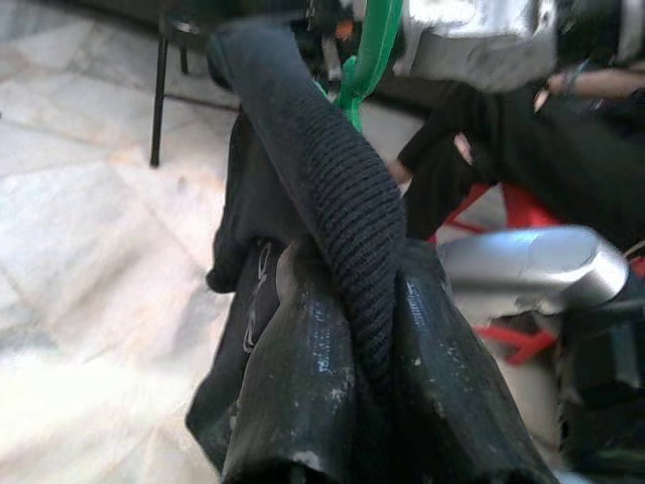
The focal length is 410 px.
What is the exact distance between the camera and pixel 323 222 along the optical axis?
2.71 inches

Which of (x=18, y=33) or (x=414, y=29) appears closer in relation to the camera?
(x=414, y=29)

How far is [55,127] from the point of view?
1.020 m

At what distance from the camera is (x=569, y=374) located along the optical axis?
29.9cm

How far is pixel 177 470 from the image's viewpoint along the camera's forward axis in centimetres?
70.5

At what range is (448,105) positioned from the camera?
811 millimetres

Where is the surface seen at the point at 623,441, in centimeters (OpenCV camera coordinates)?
(18.8, 12.5, 25.2)

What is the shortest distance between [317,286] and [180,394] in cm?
81.3

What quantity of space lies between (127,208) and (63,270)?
0.653ft

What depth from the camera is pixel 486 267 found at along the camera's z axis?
15.66 inches

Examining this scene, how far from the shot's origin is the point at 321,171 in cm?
7.2

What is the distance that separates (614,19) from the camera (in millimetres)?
254

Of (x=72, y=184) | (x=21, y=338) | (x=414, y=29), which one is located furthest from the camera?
(x=72, y=184)

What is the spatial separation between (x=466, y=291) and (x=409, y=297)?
37.8 centimetres

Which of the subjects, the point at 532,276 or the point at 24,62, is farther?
the point at 24,62

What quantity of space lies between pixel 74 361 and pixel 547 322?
2.594 ft

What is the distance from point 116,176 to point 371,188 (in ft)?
3.520

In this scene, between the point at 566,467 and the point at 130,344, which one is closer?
the point at 566,467

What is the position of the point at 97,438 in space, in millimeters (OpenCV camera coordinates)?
(-394, 340, 695)

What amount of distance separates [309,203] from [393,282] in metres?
0.020

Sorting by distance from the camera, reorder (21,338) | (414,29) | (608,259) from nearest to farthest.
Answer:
(414,29) < (608,259) < (21,338)

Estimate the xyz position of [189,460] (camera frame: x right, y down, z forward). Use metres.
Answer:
(-0.240, 0.390, 0.718)

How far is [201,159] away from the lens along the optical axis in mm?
1104
